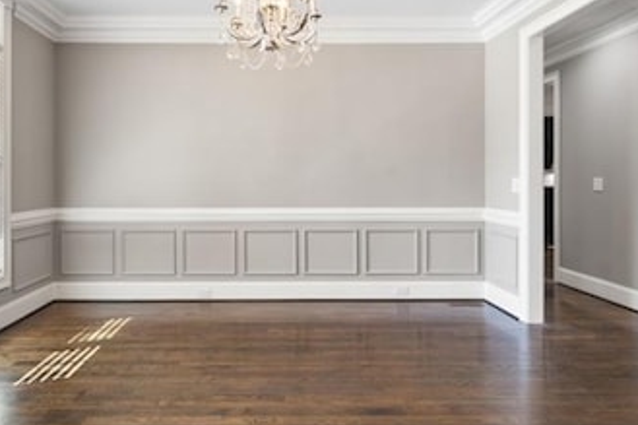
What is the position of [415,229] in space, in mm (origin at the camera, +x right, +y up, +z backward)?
(916, -150, -5280)

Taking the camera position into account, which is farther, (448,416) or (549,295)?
(549,295)

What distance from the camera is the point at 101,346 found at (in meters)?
3.77

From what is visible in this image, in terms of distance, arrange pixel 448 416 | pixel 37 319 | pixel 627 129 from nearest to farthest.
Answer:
pixel 448 416 < pixel 37 319 < pixel 627 129

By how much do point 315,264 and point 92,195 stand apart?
2.28 metres

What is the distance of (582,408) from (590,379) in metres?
0.49

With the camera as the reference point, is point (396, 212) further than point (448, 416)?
Yes

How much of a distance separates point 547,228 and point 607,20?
5.31m

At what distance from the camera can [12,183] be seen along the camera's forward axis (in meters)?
4.07

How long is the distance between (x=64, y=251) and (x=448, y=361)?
362 centimetres

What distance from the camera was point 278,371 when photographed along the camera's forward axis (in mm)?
3390

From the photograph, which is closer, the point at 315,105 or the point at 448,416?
the point at 448,416

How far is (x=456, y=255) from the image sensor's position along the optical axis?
17.5 feet

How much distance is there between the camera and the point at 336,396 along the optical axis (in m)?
3.04

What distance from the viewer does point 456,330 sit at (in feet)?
14.3

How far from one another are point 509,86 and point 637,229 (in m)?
1.76

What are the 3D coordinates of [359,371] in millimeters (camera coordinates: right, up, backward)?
(234, -983, -3424)

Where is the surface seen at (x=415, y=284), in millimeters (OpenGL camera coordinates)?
(914, -678, -5317)

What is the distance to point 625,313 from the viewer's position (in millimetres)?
5048

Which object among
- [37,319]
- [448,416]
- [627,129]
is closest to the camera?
[448,416]

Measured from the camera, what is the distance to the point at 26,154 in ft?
14.1

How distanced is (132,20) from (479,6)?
3.17 metres

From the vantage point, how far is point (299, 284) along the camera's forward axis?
521 cm
